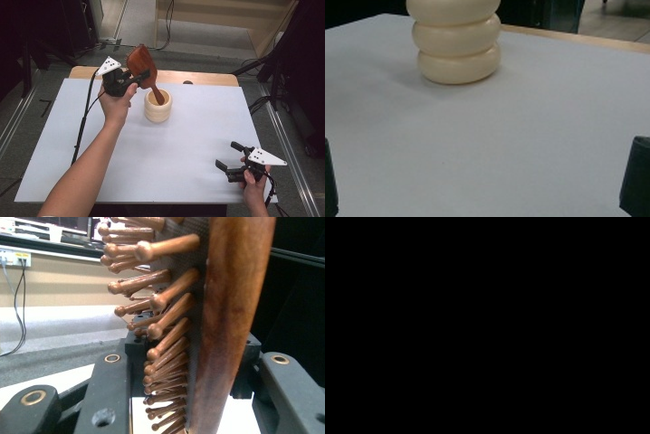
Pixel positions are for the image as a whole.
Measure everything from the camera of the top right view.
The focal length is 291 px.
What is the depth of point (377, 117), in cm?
29.3
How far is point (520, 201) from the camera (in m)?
0.19
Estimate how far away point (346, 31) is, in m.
0.59
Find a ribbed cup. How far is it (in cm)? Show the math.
Location: (458, 39)
Edges: (413, 39), (497, 39)
Apparent span = 497 - 413 = 84 px
Actual span: about 9.3 cm
Distance from the camera = focal length * actual span / apparent span = 291 * 9.3 / 84 = 32.2 cm
